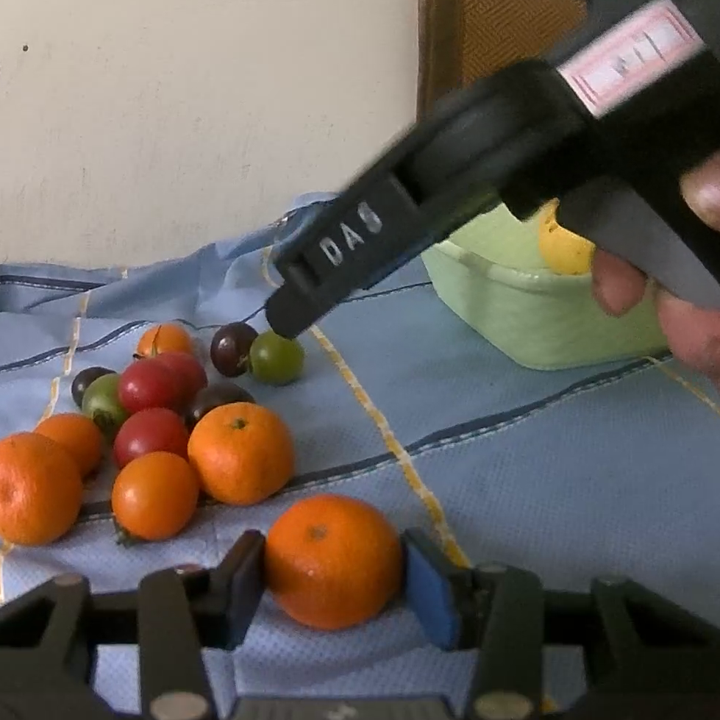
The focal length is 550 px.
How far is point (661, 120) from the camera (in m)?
0.086
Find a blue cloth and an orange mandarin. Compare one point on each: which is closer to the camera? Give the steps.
Blue cloth: pixel (585, 500), depth ≈ 17.6 cm
Orange mandarin: pixel (333, 560), depth ≈ 12.8 cm
Compare the depths: 12.8 < 17.6
Closer: orange mandarin
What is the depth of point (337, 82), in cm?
37.7
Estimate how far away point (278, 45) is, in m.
0.346
